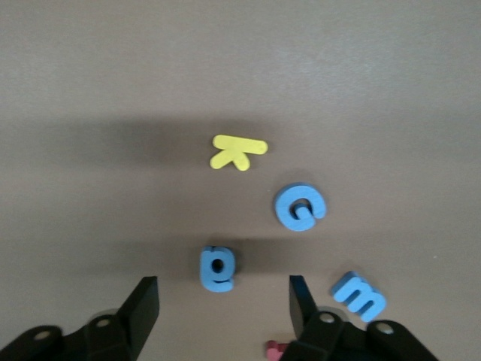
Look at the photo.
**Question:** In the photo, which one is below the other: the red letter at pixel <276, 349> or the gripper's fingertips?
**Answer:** The red letter at pixel <276, 349> appears below the gripper's fingertips in the photo.

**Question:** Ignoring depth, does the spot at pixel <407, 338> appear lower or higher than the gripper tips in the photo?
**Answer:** In the photo, the spot at pixel <407, 338> appears lower than the gripper tips.

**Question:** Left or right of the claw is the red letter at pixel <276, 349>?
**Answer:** Right, as far as I can tell.

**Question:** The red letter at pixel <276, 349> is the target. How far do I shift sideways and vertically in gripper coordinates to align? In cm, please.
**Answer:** Move 3.8 centimetres right and 7.8 centimetres down.

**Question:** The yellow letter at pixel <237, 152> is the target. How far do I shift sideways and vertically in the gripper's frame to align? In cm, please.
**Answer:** Go 0.8 centimetres right and 7.5 centimetres up.

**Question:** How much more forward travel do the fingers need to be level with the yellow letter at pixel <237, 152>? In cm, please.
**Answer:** About 2.9 centimetres, forward only.

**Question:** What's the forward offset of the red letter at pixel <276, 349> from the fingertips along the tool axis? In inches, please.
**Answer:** I'd say 2.1 inches.

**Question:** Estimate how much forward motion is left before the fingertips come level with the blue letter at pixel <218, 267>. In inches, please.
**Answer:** Around 1.8 inches forward.

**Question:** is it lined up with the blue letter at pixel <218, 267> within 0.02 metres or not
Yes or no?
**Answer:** yes

